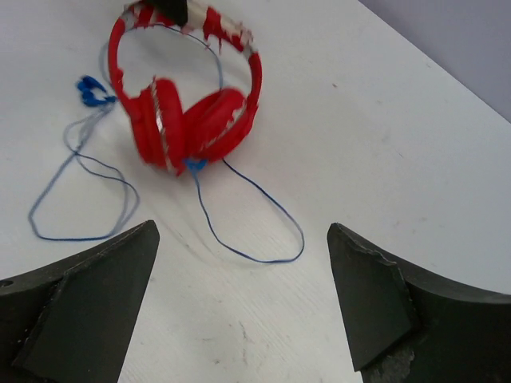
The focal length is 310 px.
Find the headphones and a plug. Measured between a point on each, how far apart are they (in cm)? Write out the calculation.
Headphones: at (188, 112), depth ≈ 30.6 cm
Plug: at (92, 89), depth ≈ 39.1 cm
Gap in the image plane ≈ 14.9 cm
Depth gap = 39.1 - 30.6 = 8.5 cm
Total distance = √(gap in the image plane² + depth gap²) = √(14.9² + 8.5²) = 17.2 cm
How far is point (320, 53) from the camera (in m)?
0.51
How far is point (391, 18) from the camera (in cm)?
58.6
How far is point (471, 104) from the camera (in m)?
0.52
